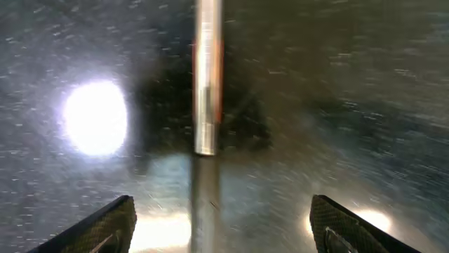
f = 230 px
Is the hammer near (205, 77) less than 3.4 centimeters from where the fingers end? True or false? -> false
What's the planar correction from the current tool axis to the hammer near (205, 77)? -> left 0.8 centimeters / up 4.7 centimeters
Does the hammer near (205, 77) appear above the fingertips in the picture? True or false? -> true
